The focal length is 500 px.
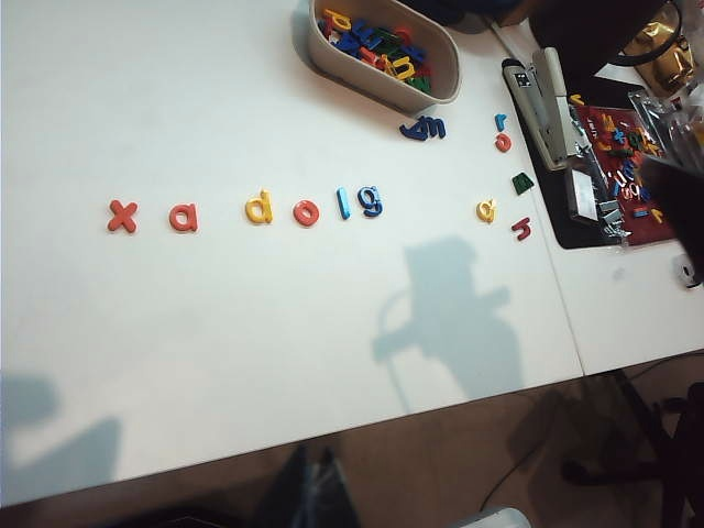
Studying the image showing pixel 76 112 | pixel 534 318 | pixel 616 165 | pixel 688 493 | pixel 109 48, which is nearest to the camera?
pixel 76 112

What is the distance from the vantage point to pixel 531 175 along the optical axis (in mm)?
668

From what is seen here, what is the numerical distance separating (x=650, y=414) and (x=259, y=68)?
1620mm

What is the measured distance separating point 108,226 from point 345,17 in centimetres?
36.0

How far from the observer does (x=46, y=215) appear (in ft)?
1.222

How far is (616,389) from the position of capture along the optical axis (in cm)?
179.6

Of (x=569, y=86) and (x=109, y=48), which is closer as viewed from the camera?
(x=109, y=48)

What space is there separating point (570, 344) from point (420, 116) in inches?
12.92

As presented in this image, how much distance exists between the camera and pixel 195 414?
0.379 m

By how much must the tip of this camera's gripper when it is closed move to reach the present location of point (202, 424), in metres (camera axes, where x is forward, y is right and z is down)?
(0.285, -0.111, 0.082)

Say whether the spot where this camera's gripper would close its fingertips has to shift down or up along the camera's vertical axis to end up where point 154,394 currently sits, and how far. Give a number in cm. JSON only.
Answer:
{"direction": "down", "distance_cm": 5.7}

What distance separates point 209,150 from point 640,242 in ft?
2.030

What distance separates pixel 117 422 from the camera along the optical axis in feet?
1.158

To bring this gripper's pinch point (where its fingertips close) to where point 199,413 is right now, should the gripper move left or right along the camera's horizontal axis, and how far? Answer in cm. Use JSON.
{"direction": "left", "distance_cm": 11.4}

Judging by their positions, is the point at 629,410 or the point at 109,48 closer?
the point at 109,48

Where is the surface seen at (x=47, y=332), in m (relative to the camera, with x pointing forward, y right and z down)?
(0.350, -0.219, 0.047)

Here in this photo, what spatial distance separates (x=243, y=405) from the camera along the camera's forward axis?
1.305 ft

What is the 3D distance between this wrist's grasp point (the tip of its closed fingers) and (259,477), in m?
1.137

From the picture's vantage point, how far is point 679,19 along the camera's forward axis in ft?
2.512

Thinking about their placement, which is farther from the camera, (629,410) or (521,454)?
(629,410)

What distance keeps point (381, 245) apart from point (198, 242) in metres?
0.182

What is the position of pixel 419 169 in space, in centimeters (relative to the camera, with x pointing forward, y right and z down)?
(57.2, 6.7, -10.9)

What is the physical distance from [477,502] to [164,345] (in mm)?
1246

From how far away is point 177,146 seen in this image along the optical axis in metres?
0.438

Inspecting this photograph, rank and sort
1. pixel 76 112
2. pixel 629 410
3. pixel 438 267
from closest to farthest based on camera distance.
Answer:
pixel 76 112 < pixel 438 267 < pixel 629 410

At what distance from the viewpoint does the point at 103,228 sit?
389 mm

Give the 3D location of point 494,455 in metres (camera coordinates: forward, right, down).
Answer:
(1.455, 0.386, 0.553)
